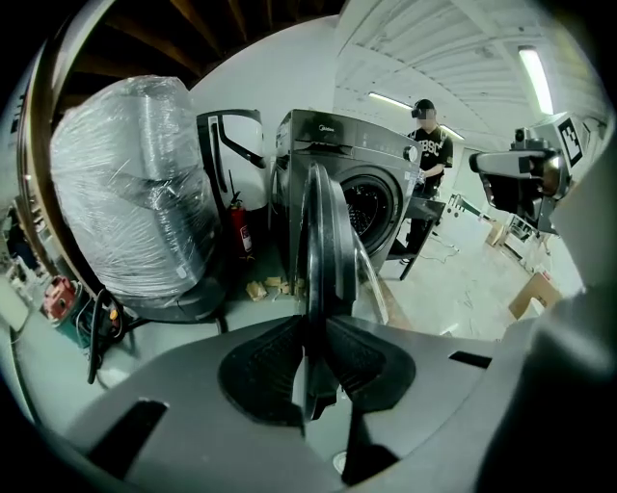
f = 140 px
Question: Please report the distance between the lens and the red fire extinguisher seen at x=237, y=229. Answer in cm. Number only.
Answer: 83.4

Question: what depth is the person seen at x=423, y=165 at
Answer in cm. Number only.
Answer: 106.9

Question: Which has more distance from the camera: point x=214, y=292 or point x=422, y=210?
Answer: point x=422, y=210

